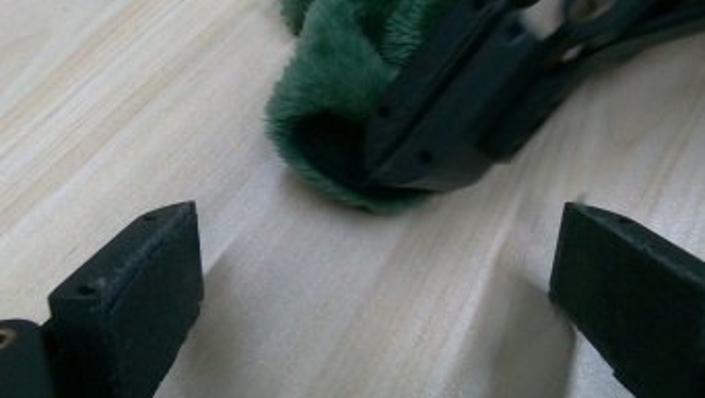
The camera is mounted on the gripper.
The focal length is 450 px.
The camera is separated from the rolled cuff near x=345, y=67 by 9.6 cm.
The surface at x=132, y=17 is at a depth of 14.4 cm.
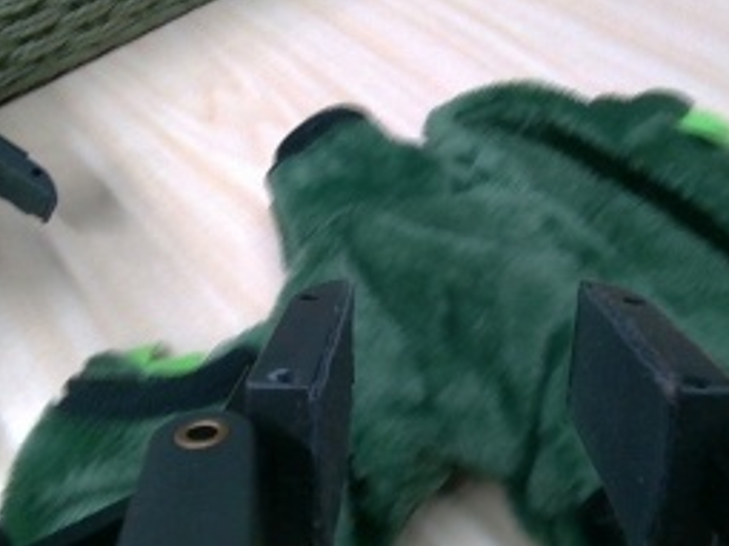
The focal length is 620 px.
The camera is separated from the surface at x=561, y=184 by 20.4 cm.
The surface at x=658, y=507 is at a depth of 7.2 cm.
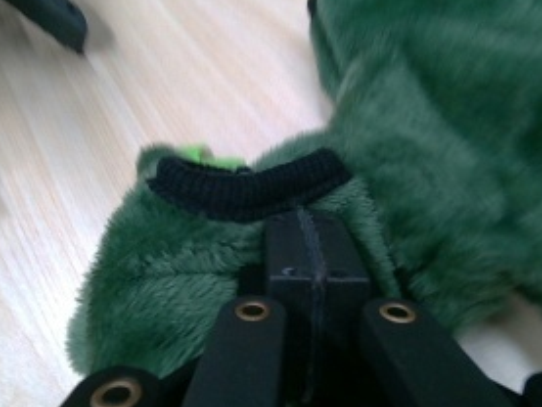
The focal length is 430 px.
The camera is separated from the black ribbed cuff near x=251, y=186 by 10.1 cm.
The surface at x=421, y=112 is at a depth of 9.7 cm.
